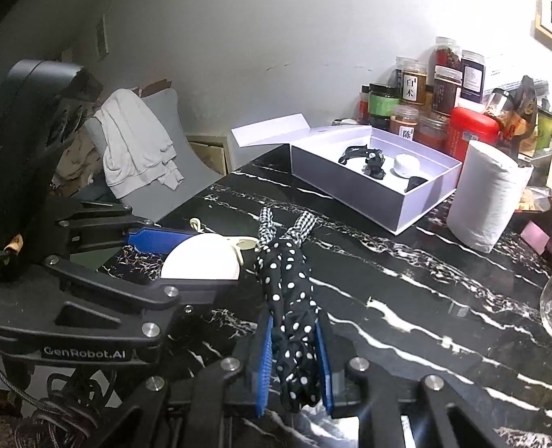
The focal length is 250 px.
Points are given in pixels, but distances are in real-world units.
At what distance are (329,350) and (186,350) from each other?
0.171m

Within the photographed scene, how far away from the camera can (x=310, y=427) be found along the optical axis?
5.29 inches

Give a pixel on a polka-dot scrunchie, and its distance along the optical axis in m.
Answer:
[291,295], 0.111 m

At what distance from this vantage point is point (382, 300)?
0.219 meters

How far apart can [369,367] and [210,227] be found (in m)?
0.305

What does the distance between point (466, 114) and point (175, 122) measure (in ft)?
3.424

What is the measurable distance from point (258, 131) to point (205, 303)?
0.578m

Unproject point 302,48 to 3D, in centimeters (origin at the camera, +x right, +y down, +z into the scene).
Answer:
(7.2, -55.7, 63.5)

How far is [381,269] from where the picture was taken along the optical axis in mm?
251

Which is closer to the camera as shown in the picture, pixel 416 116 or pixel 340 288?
pixel 340 288

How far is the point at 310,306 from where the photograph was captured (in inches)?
4.29

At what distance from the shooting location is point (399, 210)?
27.4cm

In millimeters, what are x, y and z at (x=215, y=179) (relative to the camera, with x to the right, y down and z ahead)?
(-271, -202, 1091)

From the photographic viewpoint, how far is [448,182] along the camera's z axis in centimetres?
33.8

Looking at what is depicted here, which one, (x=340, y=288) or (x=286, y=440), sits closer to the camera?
(x=286, y=440)

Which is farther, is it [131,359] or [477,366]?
[477,366]

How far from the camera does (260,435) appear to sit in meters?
0.132

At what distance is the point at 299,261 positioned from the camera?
0.130m
